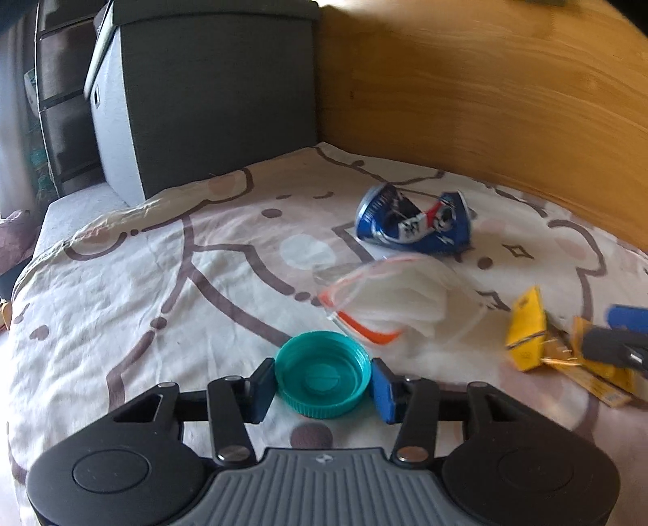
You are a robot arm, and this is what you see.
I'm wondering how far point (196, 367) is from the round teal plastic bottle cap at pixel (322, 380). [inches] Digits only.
3.2
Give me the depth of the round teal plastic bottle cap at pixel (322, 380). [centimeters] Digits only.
14.9
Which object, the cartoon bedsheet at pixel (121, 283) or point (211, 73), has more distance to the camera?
point (211, 73)
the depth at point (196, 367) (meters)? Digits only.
0.170
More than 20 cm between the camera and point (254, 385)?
No.
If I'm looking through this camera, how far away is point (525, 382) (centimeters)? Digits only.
14.7
